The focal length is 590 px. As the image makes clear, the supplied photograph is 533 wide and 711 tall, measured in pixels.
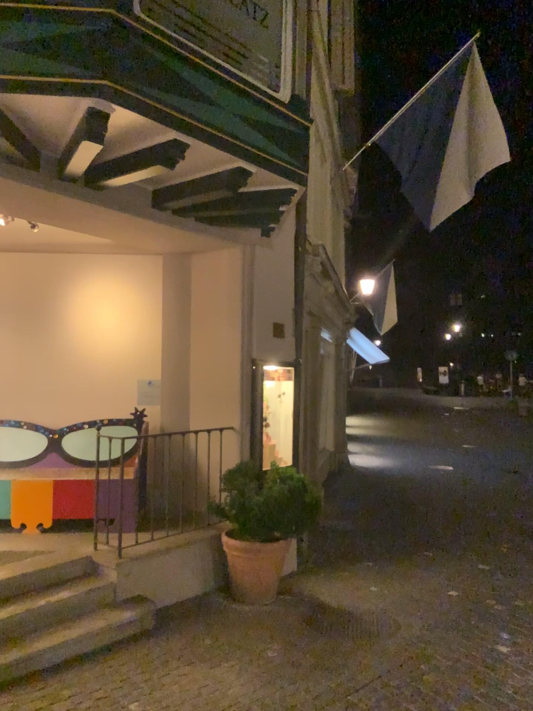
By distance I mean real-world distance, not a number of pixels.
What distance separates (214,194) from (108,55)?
1.29m

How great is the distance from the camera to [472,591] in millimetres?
4855

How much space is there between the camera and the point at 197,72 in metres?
3.44

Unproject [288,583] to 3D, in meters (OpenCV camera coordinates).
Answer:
(0.19, 1.92, 4.83)

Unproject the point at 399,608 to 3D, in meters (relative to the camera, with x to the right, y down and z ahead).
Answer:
(1.01, 1.95, 4.45)

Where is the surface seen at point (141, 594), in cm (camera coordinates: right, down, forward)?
(-89, 177, 425)

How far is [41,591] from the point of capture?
12.6ft

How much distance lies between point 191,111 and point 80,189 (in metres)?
0.97

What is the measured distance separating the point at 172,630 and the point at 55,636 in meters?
0.76

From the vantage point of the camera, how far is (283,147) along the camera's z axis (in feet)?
13.5

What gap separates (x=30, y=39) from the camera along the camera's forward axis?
9.63 ft

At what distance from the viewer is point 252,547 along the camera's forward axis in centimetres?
453

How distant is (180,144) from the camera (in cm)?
348

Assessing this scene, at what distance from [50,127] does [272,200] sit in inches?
67.3

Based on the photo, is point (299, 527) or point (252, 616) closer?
point (252, 616)

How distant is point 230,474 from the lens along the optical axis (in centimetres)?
473

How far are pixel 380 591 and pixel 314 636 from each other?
101cm

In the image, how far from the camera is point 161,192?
4.05 m

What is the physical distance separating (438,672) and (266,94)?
12.4ft
